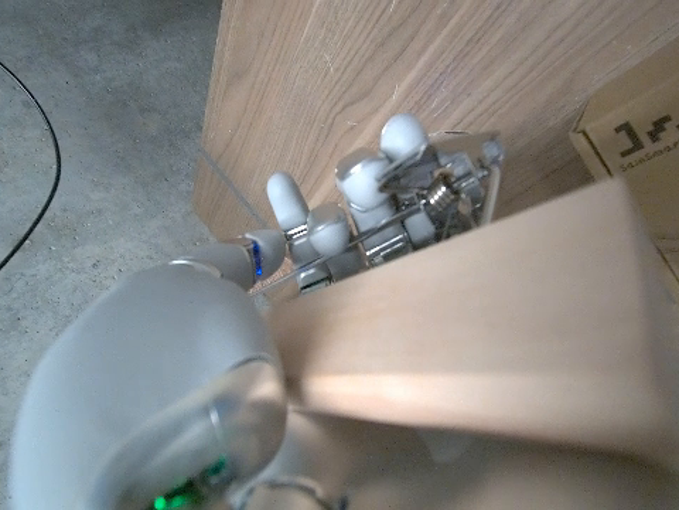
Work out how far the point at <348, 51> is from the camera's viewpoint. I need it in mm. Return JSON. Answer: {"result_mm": 305}
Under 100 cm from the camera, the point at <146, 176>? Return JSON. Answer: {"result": true}
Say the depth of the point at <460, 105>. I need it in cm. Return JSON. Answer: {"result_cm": 26.9}
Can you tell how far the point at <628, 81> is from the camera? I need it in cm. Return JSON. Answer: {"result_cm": 18.2}
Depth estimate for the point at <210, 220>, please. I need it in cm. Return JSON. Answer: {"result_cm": 72.8}
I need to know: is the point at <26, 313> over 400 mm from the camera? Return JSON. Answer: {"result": true}
